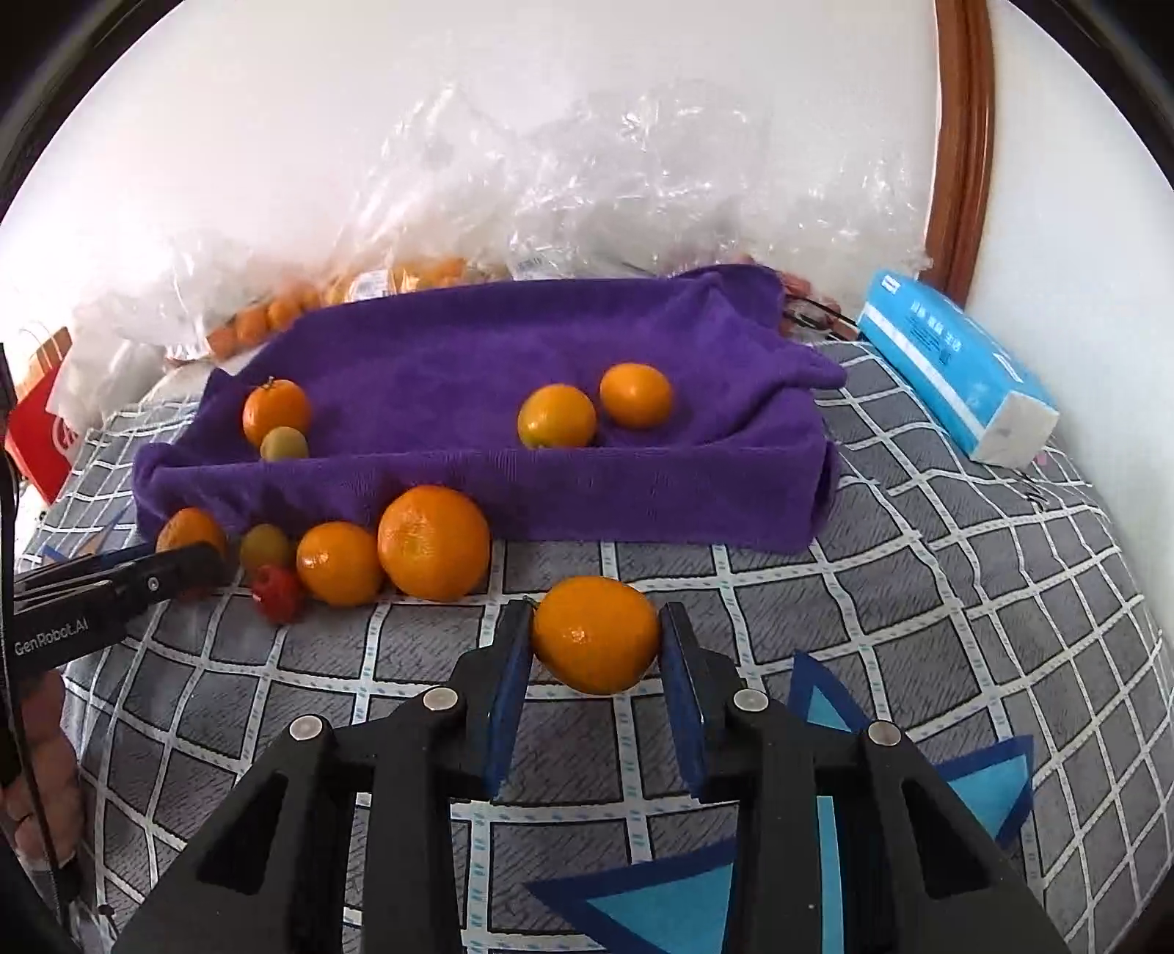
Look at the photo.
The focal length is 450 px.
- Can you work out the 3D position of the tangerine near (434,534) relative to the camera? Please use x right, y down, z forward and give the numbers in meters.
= (-0.052, 0.011, 0.139)
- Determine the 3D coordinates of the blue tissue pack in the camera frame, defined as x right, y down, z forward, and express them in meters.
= (0.219, -0.071, 0.184)
